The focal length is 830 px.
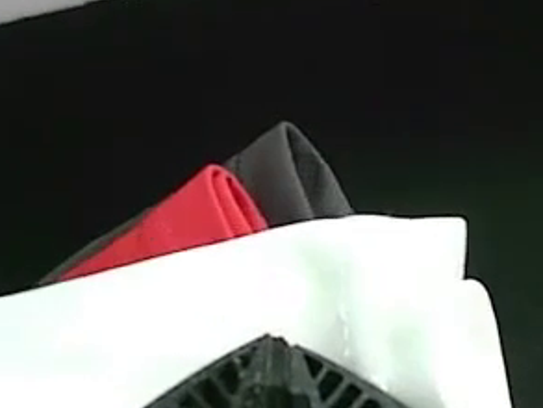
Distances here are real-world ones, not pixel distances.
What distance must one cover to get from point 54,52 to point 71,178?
50 millimetres

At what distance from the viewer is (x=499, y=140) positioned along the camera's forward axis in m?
0.250

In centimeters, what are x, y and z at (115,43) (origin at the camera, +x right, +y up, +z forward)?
(-4.9, 5.1, 27.5)

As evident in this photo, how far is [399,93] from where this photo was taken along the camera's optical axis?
262 millimetres

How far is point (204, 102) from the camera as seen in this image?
0.260 metres

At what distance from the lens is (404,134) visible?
25.2 centimetres

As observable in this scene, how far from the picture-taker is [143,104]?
26.0cm

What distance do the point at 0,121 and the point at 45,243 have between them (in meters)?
0.047

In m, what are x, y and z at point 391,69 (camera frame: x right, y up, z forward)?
(0.039, 0.043, 0.268)

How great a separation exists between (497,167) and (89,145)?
12.1 cm

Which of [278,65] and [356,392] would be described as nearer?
[356,392]

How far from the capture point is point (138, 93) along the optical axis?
26.3 centimetres

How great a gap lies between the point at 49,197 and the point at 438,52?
0.424 feet

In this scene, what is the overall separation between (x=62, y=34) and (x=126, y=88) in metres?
0.032

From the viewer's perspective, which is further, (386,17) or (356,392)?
(386,17)

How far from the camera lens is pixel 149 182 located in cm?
24.4

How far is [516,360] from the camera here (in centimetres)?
21.0

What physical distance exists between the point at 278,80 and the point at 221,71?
18 millimetres

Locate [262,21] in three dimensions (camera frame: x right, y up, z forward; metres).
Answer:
(-0.003, 0.060, 0.280)

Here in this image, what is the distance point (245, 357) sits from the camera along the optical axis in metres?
0.125
